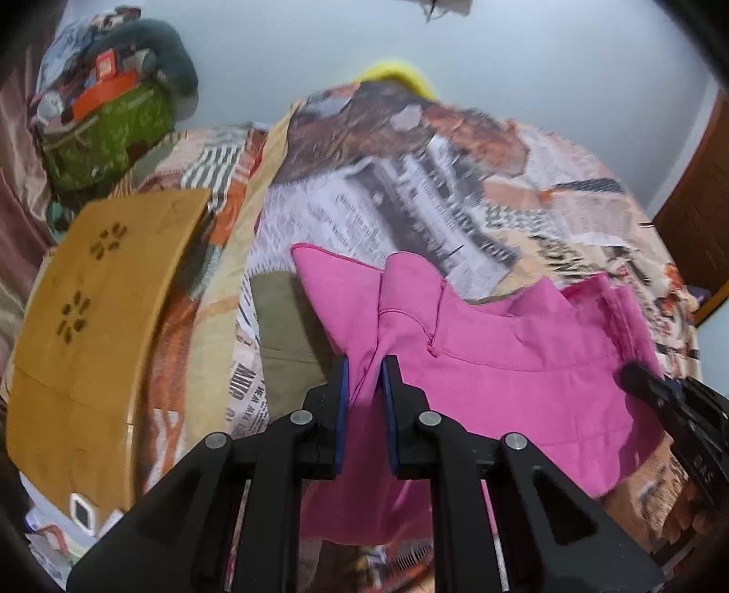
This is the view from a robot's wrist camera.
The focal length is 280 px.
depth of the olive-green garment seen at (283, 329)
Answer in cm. 18.9 cm
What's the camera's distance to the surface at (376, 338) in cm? 12.5 cm
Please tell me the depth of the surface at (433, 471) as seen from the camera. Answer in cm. 6.2 cm
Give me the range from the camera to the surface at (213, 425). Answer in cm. 17.3 cm
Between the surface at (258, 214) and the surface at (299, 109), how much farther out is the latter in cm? 6.0 cm
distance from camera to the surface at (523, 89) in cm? 85.8 cm
